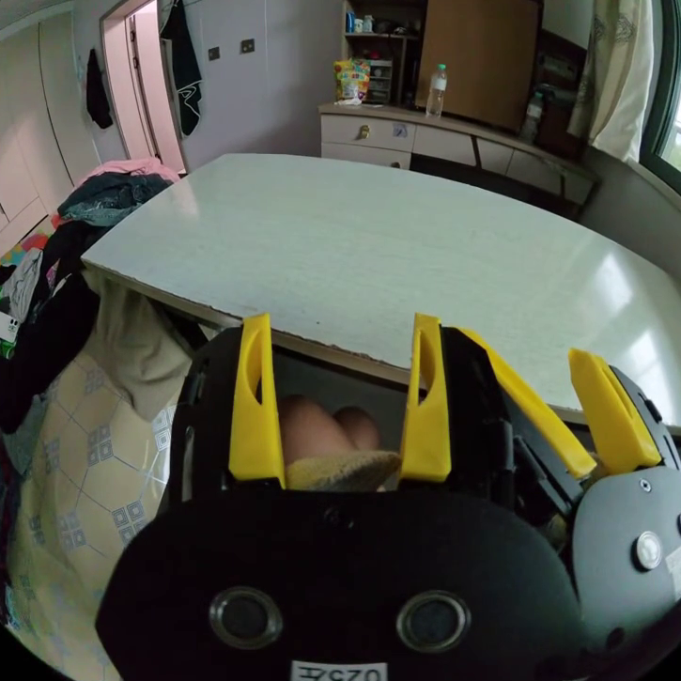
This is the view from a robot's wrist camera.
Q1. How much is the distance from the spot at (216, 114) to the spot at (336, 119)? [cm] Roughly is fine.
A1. 142 cm.

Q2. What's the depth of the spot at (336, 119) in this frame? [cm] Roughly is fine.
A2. 97 cm.

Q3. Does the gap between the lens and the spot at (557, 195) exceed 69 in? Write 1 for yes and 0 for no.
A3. 0

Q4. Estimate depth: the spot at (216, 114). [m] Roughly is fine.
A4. 1.52 m.

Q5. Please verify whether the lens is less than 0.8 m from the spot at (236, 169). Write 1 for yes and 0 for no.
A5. 1

